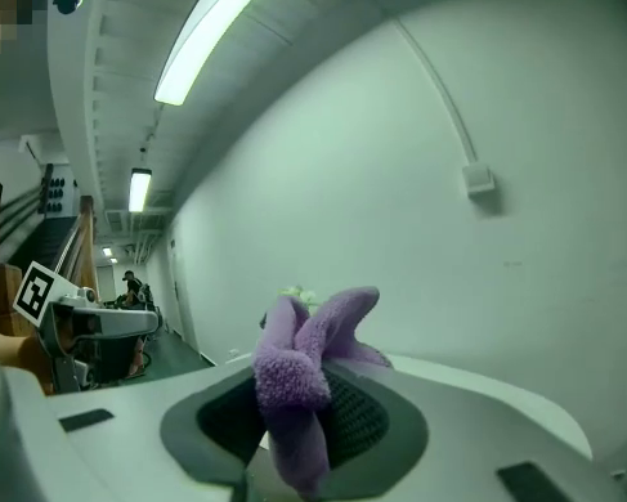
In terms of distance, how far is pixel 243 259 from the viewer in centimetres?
131.9

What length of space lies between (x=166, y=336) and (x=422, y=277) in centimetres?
445.2

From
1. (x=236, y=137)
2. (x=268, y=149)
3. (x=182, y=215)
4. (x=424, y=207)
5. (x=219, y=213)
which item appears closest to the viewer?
(x=424, y=207)

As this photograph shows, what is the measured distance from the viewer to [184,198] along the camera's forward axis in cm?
216.7

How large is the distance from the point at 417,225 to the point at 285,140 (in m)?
0.810

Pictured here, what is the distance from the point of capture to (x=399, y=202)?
2.174 ft

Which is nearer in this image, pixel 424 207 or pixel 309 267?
pixel 424 207

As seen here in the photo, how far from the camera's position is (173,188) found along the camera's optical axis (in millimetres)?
2453

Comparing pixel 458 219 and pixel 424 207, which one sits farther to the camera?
pixel 424 207

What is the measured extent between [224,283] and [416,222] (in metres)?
1.488

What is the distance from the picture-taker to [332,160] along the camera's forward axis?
822 millimetres

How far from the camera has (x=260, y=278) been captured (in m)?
1.204

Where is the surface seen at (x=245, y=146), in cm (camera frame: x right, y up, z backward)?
(-46.7, 74.7, -123.9)

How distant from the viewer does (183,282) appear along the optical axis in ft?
8.092

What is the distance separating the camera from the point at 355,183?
762mm

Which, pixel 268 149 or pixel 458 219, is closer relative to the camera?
pixel 458 219

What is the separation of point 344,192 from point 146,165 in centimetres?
239.2

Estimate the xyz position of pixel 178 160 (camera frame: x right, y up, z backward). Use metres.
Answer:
(-1.548, 1.088, -1.865)

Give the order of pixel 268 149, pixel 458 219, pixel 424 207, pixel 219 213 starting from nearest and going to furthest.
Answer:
pixel 458 219 → pixel 424 207 → pixel 268 149 → pixel 219 213

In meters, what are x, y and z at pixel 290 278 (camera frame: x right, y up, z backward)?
(-0.124, -0.149, -1.033)

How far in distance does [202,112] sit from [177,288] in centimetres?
271.3

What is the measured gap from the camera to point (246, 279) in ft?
4.318

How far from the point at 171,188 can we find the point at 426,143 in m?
3.175
